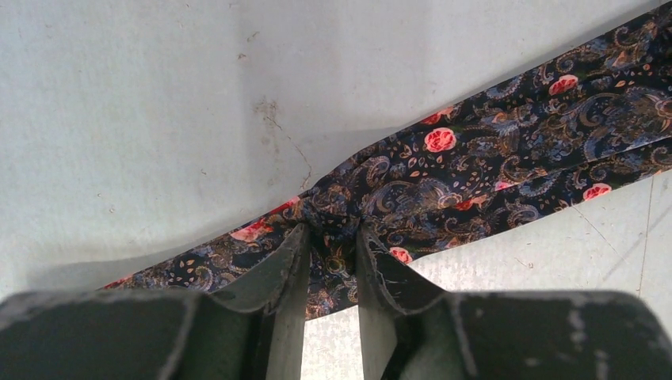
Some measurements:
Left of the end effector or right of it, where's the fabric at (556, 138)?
right
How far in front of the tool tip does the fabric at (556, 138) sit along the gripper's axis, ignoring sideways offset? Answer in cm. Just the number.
2.3
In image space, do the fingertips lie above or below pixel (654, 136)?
below
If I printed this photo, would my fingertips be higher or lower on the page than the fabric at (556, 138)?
lower
